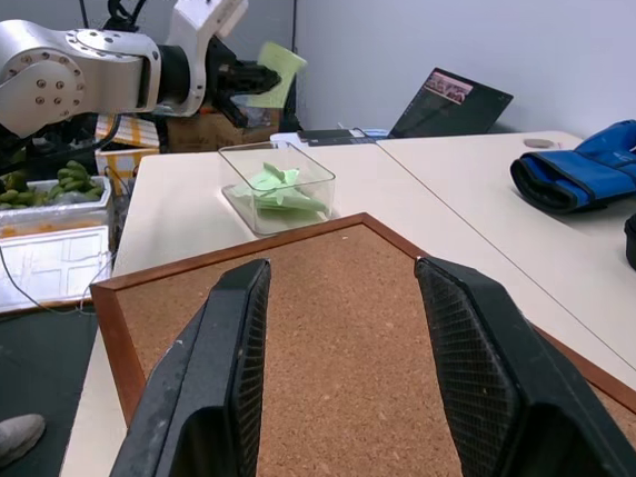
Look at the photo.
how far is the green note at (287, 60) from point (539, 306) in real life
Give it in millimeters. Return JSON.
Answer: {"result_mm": 320}
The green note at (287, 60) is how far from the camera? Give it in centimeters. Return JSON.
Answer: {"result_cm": 40.7}
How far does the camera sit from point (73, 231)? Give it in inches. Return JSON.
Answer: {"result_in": 62.7}
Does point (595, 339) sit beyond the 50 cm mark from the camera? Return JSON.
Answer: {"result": false}
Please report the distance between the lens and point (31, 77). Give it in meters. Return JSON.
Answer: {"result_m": 0.282}
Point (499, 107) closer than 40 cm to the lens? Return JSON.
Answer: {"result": false}
